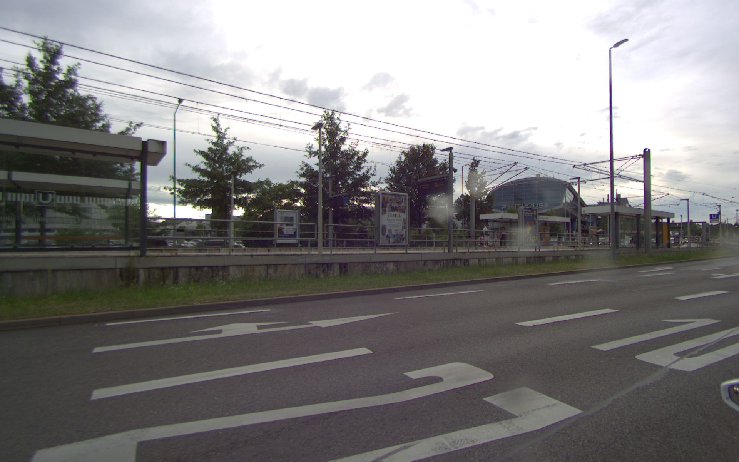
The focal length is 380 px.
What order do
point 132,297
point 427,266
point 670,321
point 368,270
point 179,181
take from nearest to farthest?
point 670,321 < point 132,297 < point 368,270 < point 427,266 < point 179,181

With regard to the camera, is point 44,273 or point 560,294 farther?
point 560,294

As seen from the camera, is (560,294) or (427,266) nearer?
(560,294)

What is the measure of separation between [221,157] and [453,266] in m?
26.4

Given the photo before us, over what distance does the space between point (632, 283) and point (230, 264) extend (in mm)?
12191

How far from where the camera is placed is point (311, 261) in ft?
38.3

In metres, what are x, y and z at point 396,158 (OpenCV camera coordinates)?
(2.87, -8.63, 45.40)

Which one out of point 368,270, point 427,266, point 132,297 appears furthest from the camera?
point 427,266

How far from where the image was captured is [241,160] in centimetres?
3202

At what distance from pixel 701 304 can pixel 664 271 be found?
9000 mm

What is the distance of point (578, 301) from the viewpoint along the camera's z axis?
29.0ft

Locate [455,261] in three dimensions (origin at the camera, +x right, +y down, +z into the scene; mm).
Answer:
(3430, 1098, 15560)

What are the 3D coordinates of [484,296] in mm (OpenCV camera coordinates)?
(2739, 1475, 9291)

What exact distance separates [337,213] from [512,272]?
91.0 feet

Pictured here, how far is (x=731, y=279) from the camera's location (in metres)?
13.5

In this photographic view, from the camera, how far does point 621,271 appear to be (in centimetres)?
1596

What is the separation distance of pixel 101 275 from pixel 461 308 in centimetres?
801

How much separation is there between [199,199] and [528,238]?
2573 cm

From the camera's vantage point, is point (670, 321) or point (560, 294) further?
point (560, 294)

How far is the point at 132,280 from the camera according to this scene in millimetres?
8799

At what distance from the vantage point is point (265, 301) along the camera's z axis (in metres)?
8.20

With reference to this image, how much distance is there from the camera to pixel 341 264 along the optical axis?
40.6 ft

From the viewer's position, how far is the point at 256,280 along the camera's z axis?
10064mm
